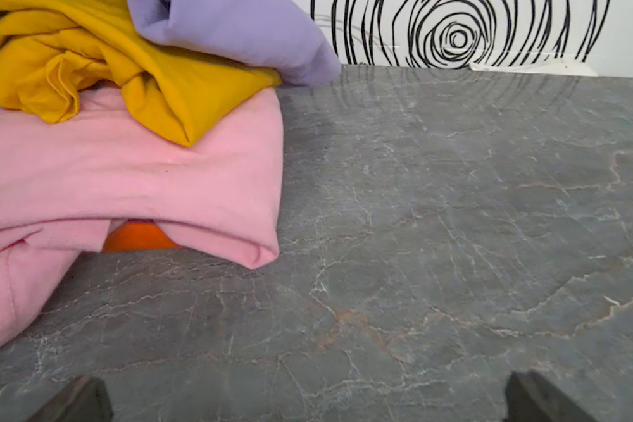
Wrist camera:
Q: Based on the wrist camera image, which vertical direction must the end effector shift to point directly at the fabric at x=49, y=40?
Up

how far sideways is the fabric at x=49, y=40 from the tool tip
Left 0.139m

Does the orange cloth at x=137, y=235 lie closer than 0.13m to the tips of the claw? Answer yes or no.
No

How far is the fabric at x=49, y=40 from where the picture was taken?
Approx. 0.231m

